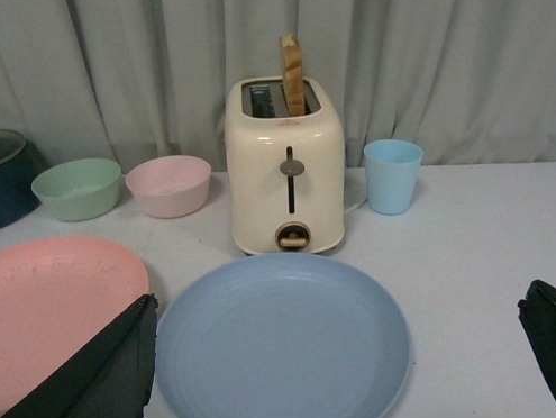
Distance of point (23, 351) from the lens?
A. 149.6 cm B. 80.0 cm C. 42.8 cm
C
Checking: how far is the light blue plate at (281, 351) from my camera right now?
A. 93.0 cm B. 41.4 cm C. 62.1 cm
B
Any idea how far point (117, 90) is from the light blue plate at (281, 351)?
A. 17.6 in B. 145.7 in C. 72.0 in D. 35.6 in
A
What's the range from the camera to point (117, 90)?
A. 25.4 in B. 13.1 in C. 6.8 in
A
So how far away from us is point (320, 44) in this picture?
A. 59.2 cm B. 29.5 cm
A
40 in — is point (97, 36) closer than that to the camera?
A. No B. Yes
B
